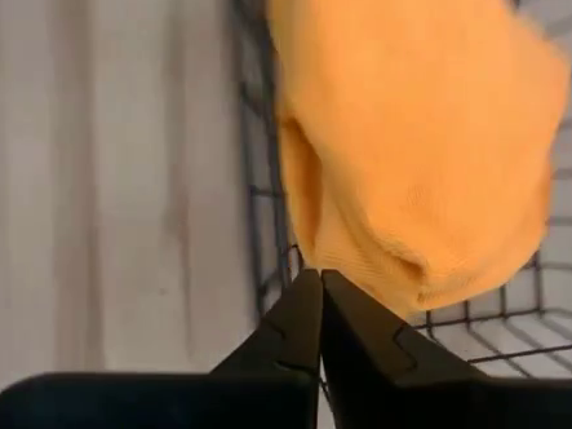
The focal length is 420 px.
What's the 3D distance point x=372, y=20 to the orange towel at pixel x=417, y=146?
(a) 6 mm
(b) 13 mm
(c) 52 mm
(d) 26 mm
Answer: (c)
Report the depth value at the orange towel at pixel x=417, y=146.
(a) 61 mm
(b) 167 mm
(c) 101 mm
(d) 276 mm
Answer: (b)
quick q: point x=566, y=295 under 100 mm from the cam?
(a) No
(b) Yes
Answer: (a)
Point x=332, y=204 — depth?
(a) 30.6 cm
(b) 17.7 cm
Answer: (b)
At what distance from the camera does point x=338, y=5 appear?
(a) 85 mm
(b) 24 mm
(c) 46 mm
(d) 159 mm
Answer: (d)
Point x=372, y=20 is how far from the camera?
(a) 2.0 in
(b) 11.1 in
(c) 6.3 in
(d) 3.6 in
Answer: (c)
